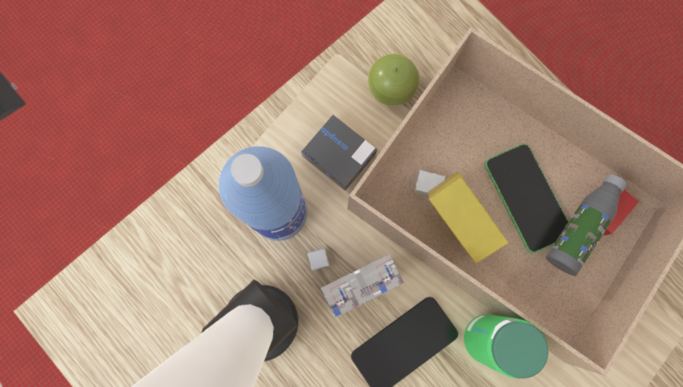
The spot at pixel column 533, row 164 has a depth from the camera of 84.0 cm.
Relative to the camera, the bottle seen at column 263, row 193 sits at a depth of 56.1 cm.
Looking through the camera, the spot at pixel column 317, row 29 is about 158.6 cm away.
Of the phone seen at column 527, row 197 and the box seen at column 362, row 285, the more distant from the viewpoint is the phone.
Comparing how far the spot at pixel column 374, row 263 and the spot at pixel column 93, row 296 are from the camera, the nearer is the spot at pixel column 374, row 263.
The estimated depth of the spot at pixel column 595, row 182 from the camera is 84.4 cm.
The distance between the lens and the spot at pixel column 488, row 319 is 73.6 cm.
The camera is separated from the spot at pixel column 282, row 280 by 81.7 cm.
